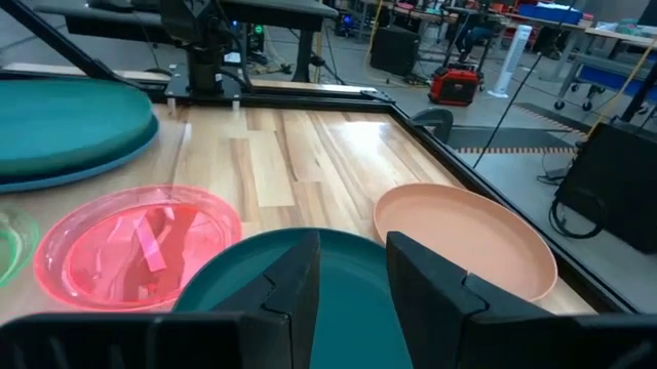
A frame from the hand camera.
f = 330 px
Q: Depth check: which is nearer the camera, the spot at pixel (x=412, y=47) or the spot at pixel (x=257, y=173)?
A: The spot at pixel (x=257, y=173).
Q: I'm checking: the spot at pixel (x=97, y=131) further than 270 mm from the camera?
A: Yes.
Q: What depth would a depth sensor at the camera report for the spot at pixel (x=282, y=194)? I need it in mm. A rough figure will do.
A: 391 mm.
Q: From where this photo was taken, how far away is the spot at pixel (x=153, y=164)? I need it in mm. A rough figure will do.
A: 404 mm.
Q: depth of the spot at pixel (x=89, y=59)
I need it in mm. A rough figure will do.
A: 504 mm.
